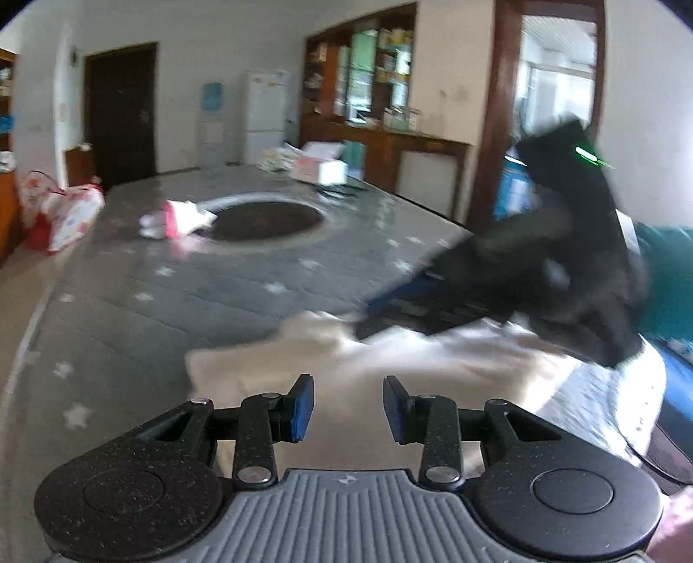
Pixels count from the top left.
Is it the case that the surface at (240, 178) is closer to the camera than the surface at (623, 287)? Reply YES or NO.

NO

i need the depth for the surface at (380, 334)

0.22m

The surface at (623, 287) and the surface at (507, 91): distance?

2.37m

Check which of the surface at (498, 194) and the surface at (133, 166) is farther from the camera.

the surface at (133, 166)

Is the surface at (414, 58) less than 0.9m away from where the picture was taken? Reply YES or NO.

NO

